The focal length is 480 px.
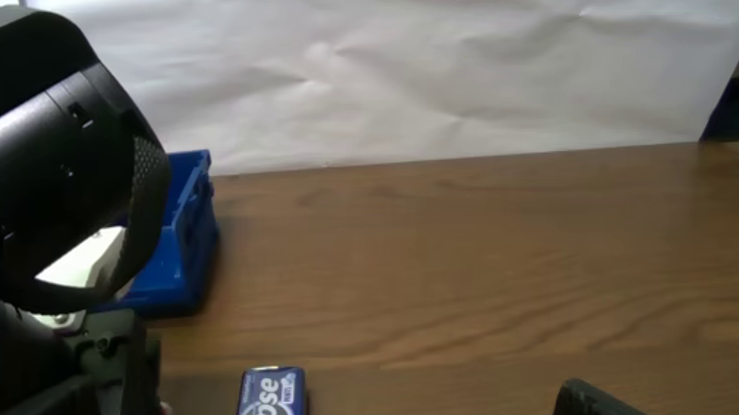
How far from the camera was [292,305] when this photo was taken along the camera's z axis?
0.380 metres

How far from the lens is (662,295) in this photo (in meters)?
0.390

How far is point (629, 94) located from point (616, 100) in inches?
0.66

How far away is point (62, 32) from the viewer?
0.128 meters

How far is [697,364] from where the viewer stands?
1.070 feet

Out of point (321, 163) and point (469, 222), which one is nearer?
point (469, 222)

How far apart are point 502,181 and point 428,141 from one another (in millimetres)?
103

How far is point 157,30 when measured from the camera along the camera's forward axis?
506 millimetres

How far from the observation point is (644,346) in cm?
33.9

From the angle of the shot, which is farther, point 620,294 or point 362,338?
point 620,294

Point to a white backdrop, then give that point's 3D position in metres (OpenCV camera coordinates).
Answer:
(450,52), at (0.091, -0.175, 0.562)

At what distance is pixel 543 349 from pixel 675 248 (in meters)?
0.200

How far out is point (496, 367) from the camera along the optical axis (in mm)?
322

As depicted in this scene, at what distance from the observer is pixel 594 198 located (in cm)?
53.6

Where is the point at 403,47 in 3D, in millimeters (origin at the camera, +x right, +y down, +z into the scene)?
(37, -178, 551)

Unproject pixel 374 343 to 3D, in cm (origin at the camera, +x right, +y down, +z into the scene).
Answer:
(0.3, 9.8, 34.1)

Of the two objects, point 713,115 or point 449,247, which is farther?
point 713,115

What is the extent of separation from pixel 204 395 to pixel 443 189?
353 mm
